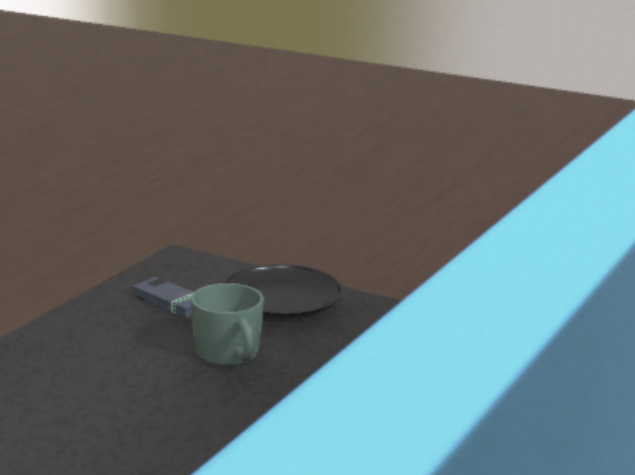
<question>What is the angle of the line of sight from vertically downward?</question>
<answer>69°</answer>
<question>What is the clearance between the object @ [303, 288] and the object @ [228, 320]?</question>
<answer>1.4 inches</answer>
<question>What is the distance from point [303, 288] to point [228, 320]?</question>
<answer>8.1 inches</answer>
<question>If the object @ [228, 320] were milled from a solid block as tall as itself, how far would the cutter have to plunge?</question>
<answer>2.1 inches</answer>
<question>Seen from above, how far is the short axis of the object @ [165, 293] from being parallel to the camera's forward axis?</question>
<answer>40°</answer>
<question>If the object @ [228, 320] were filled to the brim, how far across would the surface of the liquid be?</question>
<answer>2.6 inches</answer>
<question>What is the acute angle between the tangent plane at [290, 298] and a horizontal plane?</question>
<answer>0°</answer>
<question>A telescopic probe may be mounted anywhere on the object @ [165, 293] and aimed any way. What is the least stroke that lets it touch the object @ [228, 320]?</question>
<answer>2.1 inches</answer>
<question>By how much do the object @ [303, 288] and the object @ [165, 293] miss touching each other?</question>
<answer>0.7 inches</answer>
